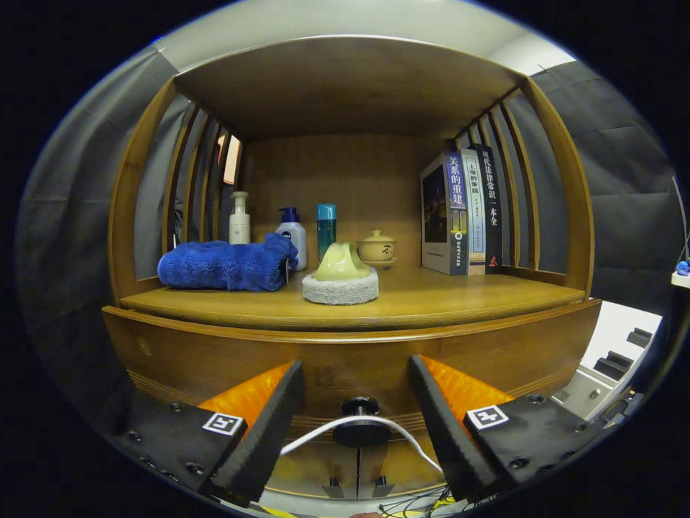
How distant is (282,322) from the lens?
17.4 cm

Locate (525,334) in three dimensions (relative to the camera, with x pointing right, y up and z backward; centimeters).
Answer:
(14.5, -6.8, -13.9)

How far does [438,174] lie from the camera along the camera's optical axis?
39.4cm

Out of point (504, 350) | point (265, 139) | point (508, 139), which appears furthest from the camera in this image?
point (265, 139)

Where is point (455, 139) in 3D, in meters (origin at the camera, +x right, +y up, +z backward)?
(0.283, 0.365, -0.491)

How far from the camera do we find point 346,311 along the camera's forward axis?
192 mm

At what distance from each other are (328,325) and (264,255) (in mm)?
139

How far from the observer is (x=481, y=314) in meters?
0.17

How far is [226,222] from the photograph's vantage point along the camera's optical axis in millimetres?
461

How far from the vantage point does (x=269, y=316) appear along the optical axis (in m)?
0.18

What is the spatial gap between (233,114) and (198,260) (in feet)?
1.24

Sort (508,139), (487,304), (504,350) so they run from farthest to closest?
(508,139) > (487,304) > (504,350)

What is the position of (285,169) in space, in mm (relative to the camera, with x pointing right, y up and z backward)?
(-147, 254, -531)

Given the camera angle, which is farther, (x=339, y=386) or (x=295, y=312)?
(x=295, y=312)

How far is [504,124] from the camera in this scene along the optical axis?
29.8 cm

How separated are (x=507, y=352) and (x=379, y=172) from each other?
20.06 inches

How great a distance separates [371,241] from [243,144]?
439 mm

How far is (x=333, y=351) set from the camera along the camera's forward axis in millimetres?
141

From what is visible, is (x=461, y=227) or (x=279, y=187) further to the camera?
(x=279, y=187)

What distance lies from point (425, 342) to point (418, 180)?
1.636 feet

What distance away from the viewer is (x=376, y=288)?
236 millimetres

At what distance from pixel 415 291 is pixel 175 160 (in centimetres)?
41.7

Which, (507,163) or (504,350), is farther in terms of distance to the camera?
(507,163)
